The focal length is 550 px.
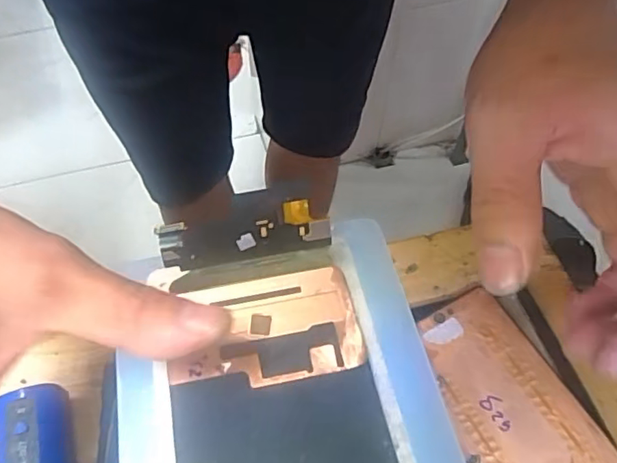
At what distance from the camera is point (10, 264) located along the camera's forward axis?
16.4 cm

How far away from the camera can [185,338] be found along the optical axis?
0.17 meters

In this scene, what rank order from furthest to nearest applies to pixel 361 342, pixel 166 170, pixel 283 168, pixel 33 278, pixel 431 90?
pixel 431 90, pixel 283 168, pixel 166 170, pixel 361 342, pixel 33 278

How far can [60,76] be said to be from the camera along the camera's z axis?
147.7cm

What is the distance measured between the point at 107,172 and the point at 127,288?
1.20 m

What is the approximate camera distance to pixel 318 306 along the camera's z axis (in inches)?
7.92

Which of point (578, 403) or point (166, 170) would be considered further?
point (166, 170)

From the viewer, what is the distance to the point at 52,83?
145.6 centimetres

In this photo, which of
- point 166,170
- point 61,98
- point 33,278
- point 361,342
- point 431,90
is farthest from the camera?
point 61,98

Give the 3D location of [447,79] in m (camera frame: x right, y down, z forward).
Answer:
(0.291, -0.320, 1.169)

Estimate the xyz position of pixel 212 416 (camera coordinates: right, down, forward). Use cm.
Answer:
(-3.2, 6.2, 18.0)

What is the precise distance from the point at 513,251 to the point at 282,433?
10.0 cm

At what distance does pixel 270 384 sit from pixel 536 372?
18.7 cm

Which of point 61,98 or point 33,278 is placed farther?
point 61,98

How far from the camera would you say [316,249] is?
0.674 ft

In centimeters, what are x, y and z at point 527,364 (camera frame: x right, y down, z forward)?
(12.1, 7.4, 31.2)

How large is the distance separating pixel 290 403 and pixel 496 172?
0.11m

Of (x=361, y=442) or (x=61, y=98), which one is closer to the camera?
(x=361, y=442)

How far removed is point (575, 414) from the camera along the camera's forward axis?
0.973ft

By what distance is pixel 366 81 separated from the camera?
0.69m

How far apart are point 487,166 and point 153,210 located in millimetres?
1213

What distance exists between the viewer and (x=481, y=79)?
207mm

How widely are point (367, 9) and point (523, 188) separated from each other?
0.48 metres
